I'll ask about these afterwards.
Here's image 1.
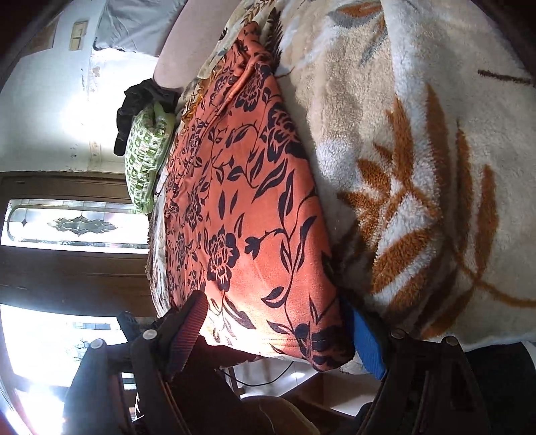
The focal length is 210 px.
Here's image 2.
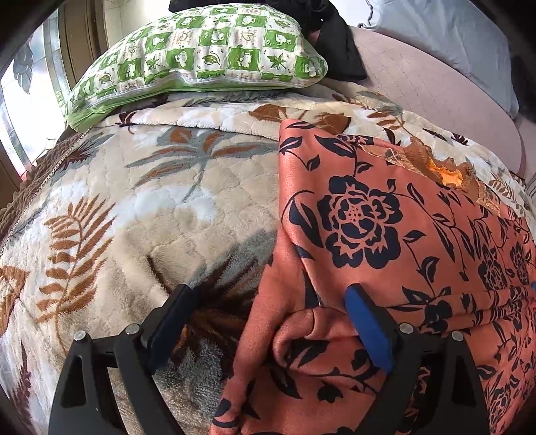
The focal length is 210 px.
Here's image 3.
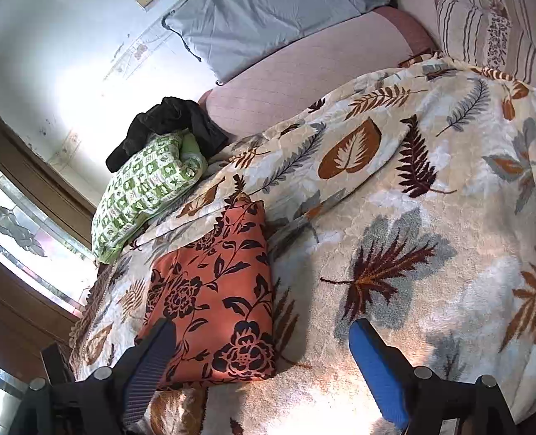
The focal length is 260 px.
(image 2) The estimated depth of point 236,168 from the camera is 7in.
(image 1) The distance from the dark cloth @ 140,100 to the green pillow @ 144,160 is 10in.
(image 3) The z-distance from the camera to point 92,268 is 43in.
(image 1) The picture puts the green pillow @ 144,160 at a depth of 25in.
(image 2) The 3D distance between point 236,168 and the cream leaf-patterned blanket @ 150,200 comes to 3in.
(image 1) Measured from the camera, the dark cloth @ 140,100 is 22in away.
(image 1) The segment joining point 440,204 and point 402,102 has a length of 2in.
